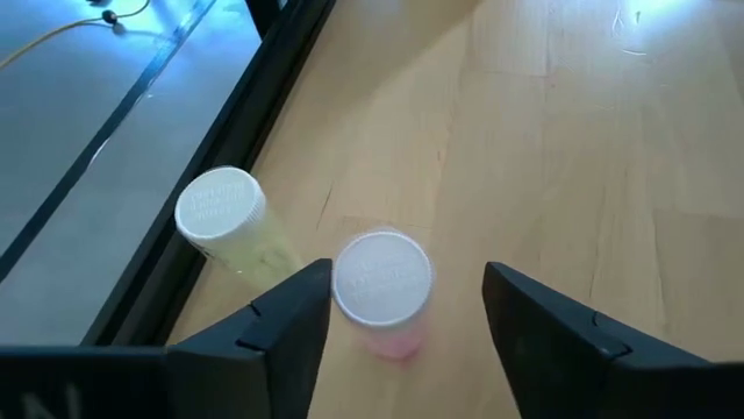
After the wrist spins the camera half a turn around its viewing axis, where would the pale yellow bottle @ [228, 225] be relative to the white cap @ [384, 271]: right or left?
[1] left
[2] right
2
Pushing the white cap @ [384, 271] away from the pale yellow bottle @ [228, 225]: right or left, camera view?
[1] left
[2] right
2
